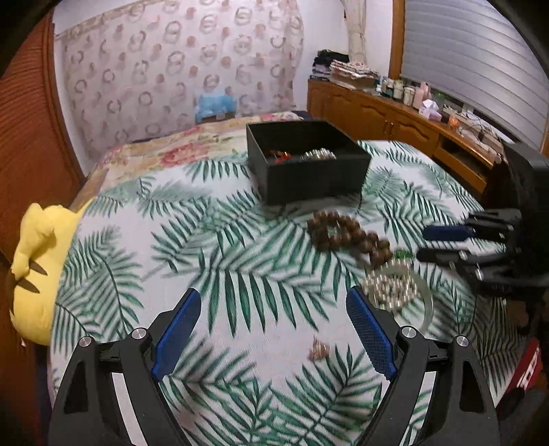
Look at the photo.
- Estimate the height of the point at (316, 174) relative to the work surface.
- Around 3.7 cm.
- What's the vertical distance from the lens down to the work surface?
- Around 15.8 cm.
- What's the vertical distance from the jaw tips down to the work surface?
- Around 3.7 cm.
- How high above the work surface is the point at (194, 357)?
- Around 0.0 cm.
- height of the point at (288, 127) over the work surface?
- Around 4.5 cm.
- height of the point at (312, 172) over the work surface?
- Around 4.0 cm.
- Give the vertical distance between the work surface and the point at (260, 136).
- Around 3.5 cm.
